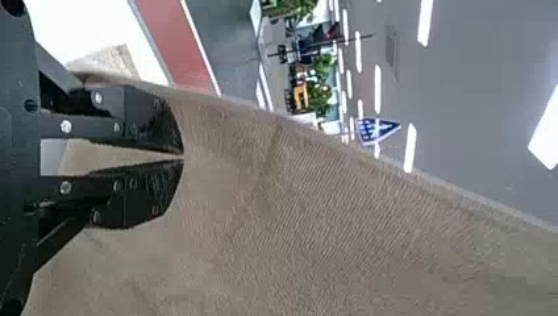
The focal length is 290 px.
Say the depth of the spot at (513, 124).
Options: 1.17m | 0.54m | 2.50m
2.50m
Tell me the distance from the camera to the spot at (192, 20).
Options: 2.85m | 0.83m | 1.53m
2.85m
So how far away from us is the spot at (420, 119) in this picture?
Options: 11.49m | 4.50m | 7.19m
4.50m
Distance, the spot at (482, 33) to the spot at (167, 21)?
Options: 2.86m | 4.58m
2.86m
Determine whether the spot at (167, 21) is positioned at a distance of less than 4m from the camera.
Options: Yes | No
Yes
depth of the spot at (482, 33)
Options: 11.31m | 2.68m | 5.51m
2.68m
